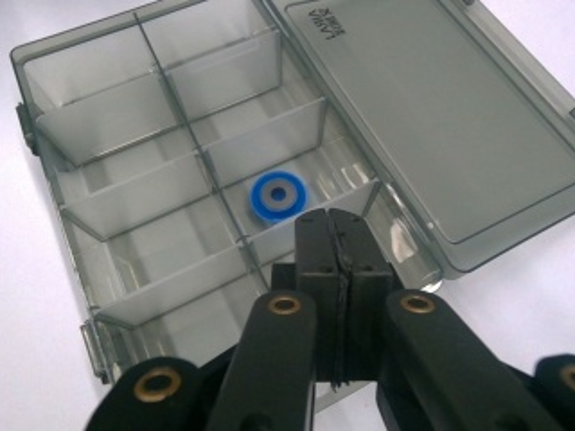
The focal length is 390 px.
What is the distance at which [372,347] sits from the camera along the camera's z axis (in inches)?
3.02

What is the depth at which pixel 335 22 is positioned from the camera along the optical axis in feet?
0.785

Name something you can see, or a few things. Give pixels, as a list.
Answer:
- blue ring (277,194)

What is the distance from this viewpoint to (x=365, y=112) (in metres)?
0.230

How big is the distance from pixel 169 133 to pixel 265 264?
0.096m

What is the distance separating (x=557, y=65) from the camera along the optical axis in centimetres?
24.4

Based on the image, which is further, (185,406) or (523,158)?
(523,158)

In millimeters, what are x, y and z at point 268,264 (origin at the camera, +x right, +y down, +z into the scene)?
(-9, 25, 196)

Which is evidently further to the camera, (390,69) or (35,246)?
(390,69)

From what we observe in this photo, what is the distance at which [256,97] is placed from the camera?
0.234 meters

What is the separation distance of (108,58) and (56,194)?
0.097 metres

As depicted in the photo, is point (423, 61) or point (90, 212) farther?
point (423, 61)

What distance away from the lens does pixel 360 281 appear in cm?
7.7

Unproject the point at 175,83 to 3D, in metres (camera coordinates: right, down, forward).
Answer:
(-0.057, -0.067, 0.197)

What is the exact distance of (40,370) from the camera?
0.177 meters

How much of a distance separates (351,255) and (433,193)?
0.476 ft

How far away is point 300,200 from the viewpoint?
20.0 centimetres

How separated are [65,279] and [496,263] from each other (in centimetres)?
21.6
